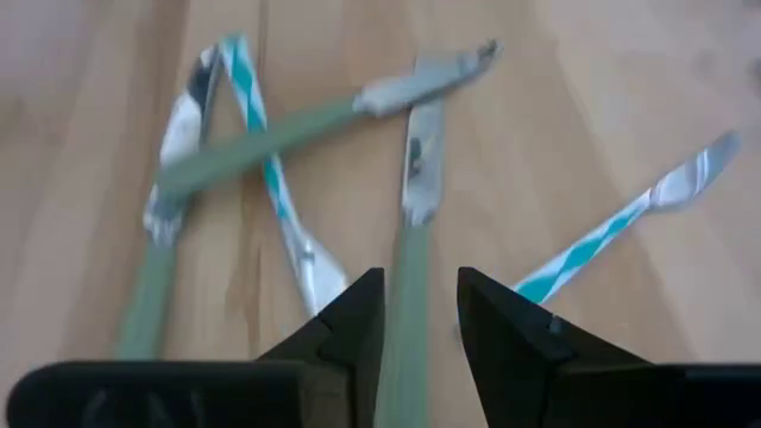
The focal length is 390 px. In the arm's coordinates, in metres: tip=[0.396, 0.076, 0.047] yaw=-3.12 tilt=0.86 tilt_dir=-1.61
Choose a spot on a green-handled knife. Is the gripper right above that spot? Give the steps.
Green-handled knife: at (409, 302)
Spot straight below the gripper: (399, 324)
Gap right in the picture ≈ 0.004 m
Gap up in the picture ≈ 0.009 m
Picture right, in the arm's axes = (cos(yaw), sin(yaw)) = (cos(-3.12), sin(-3.12)) = (-1.000, -0.022)
Picture up, in the arm's axes = (-sin(yaw), cos(yaw)) = (0.022, -1.000)
Move = gap right × picture right + gap up × picture up = 0.004 × (-1.000, -0.022) + 0.009 × (0.022, -1.000) = (-0.004, -0.009) m
Goal = tip + move = (0.396, 0.076) + (-0.004, -0.009) = (0.392, 0.067) m
Length of the move = √((-0.004)² + (-0.009)²) = 0.010 m
Lined up (within 0.02 m)? 0.010 < 0.02, so yes
